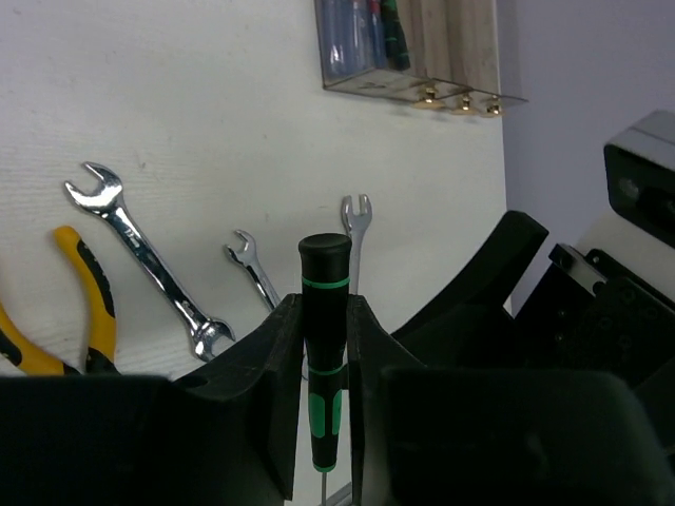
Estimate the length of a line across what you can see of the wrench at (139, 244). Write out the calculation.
True span ≈ 12.4 cm
Edges: (96, 190), (217, 341)
Apparent span = √((217 − 96)² + (341 − 190)²) = 193 px
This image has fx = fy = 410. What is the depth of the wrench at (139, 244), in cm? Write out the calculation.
Depth = focal length × true span / apparent span = 410 × 12.4 / 193 = 26.3 cm
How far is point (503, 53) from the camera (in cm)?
68.9
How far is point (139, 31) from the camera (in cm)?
25.5
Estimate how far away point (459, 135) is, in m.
0.527
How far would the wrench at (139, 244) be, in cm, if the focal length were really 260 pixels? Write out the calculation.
Depth = focal length × true span / apparent span = 260 × 12.4 / 193 = 16.7 cm
